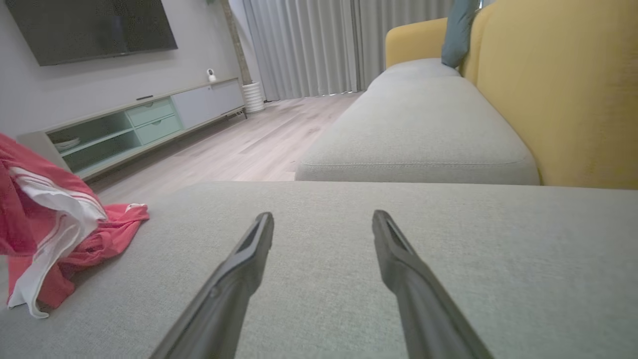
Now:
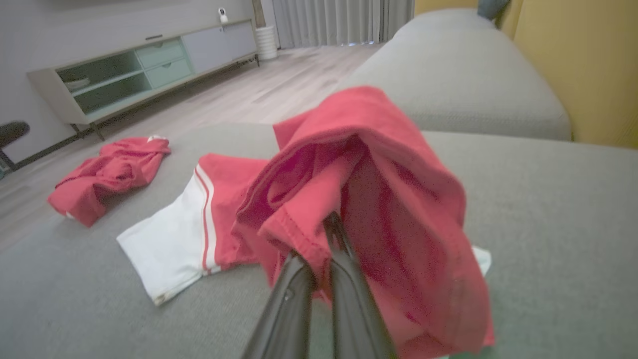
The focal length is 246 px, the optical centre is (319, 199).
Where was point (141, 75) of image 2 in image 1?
[131, 132]
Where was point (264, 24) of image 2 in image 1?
[250, 80]
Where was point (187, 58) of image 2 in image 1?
[176, 115]
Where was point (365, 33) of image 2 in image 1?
[344, 84]
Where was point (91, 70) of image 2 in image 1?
[82, 130]
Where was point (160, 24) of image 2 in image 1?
[151, 86]
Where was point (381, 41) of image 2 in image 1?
[358, 90]
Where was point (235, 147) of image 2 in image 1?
[212, 211]
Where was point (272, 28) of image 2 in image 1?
[258, 84]
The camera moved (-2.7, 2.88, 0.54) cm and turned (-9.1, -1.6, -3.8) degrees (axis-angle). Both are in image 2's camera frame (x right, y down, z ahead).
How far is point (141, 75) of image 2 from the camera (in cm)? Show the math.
In image 1: (131, 132)
Lens distortion: small
Corrected for the turn = (131, 132) rotated by (9.1, 1.6, 3.8) degrees = (137, 77)
Shift in x = 137 - 141 = -4 px, too small to triangulate
Depth: about 187.4 cm
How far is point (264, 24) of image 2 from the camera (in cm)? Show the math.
In image 1: (250, 80)
Lens distortion: small
Corrected for the turn = (250, 80) rotated by (9.1, 1.6, 3.8) degrees = (261, 24)
Shift in x = 261 - 264 = -3 px, too small to triangulate
Depth: about 311.0 cm
